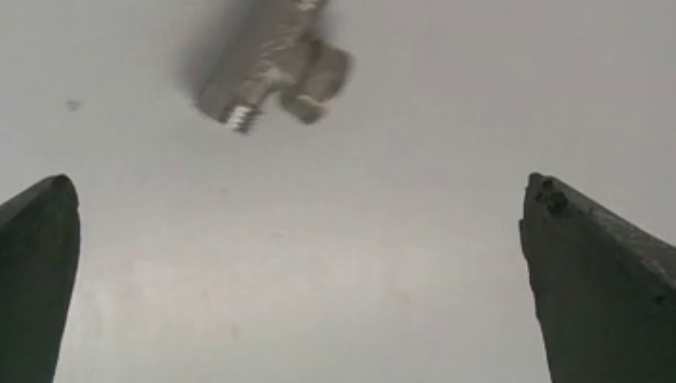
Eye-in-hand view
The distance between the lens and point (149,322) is 26.9 centimeters.
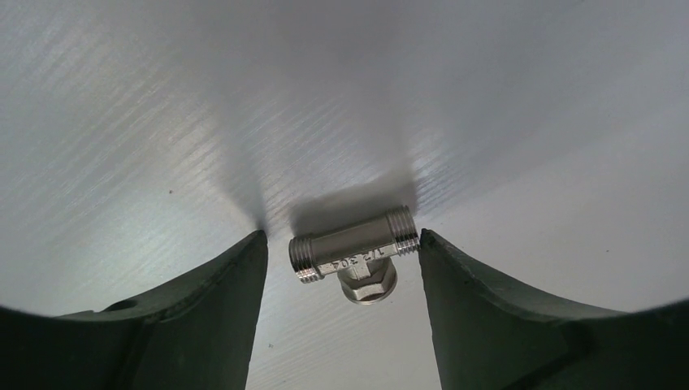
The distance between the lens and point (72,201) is 12.4 centimeters.
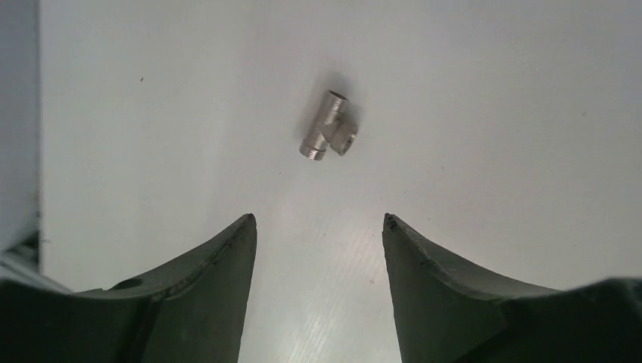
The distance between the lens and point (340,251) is 29.2 centimeters.
